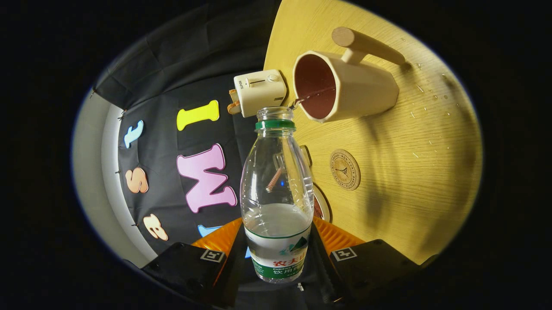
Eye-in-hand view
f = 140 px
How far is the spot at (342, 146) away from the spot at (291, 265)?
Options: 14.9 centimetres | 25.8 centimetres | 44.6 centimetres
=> 25.8 centimetres
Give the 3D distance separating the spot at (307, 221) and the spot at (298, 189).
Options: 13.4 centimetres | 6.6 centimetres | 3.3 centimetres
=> 3.3 centimetres
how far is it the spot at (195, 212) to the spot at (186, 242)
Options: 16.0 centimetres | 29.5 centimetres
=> 29.5 centimetres
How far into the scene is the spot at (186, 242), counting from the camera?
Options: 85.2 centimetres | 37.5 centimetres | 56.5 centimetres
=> 56.5 centimetres
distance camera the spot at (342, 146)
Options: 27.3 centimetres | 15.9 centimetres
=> 27.3 centimetres
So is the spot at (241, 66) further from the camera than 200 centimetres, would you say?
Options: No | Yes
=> No
